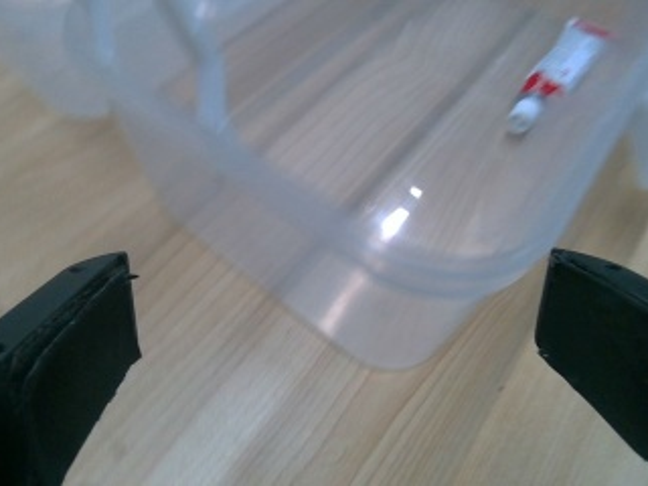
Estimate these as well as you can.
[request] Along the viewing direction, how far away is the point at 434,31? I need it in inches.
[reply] 13.2 in.
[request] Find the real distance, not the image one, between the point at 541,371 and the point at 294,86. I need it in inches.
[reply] 8.8 in.
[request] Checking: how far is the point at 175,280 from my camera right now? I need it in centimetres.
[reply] 21.6 cm.
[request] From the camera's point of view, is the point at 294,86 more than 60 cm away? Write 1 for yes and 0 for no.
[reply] 0
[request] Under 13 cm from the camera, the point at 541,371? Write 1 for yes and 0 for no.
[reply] 0
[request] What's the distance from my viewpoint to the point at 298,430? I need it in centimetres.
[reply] 18.3 cm.
